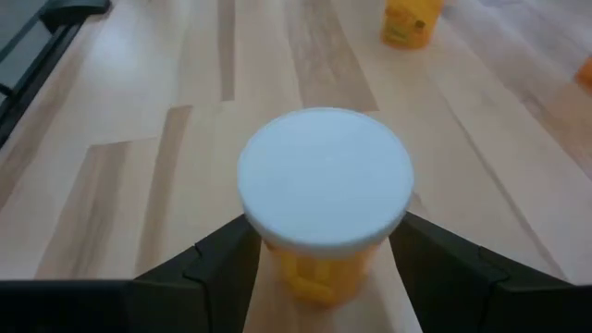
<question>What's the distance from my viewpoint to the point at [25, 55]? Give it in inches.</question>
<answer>9.6 inches</answer>
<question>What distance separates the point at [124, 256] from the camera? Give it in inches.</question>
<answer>5.2 inches</answer>
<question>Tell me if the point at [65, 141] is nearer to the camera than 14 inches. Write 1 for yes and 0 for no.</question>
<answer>1</answer>
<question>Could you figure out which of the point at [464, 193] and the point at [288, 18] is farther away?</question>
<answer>the point at [288, 18]</answer>
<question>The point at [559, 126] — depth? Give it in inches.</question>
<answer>6.7 inches</answer>
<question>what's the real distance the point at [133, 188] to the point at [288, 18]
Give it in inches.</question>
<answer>7.8 inches</answer>
